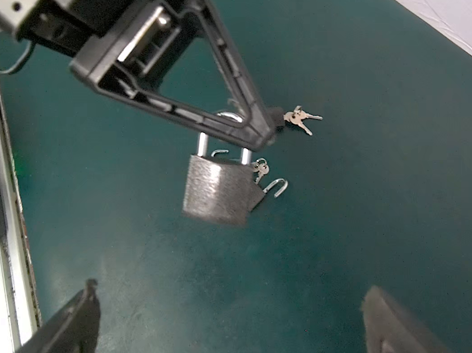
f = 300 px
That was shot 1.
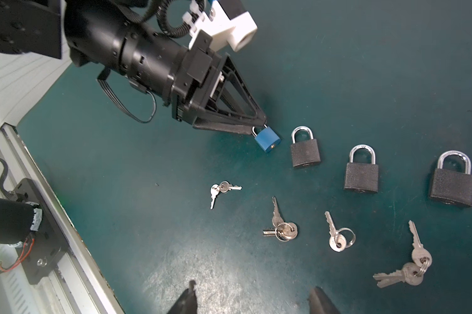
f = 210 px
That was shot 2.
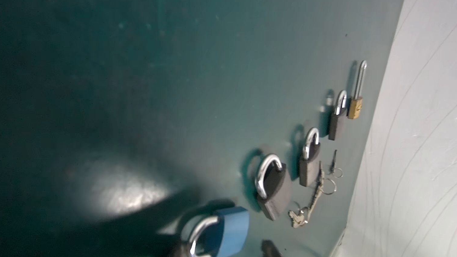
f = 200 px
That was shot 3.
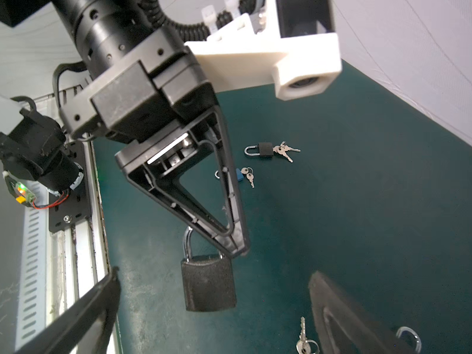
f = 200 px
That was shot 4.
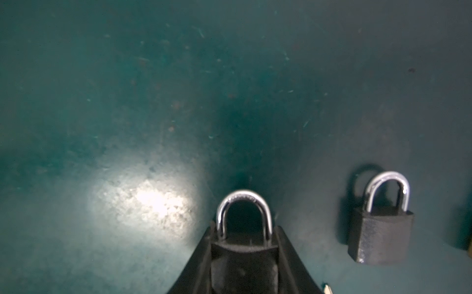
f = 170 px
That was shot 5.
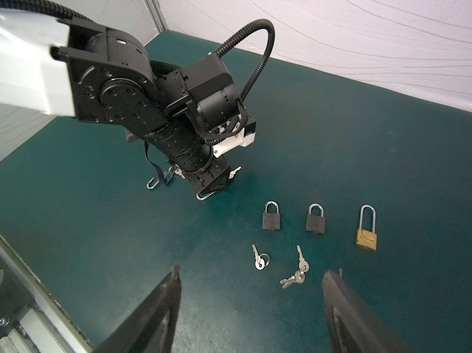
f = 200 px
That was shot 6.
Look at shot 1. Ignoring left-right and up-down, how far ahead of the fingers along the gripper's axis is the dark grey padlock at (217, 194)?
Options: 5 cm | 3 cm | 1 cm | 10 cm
5 cm
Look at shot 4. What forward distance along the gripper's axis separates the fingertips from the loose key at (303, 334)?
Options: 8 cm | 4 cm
8 cm
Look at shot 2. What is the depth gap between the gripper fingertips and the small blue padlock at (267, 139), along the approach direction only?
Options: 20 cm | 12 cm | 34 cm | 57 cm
20 cm
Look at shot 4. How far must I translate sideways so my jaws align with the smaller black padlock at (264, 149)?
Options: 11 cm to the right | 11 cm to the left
11 cm to the right
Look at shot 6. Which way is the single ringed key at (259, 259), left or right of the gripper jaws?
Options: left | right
right
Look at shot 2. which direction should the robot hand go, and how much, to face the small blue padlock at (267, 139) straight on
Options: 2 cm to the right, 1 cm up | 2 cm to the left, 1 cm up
2 cm to the right, 1 cm up
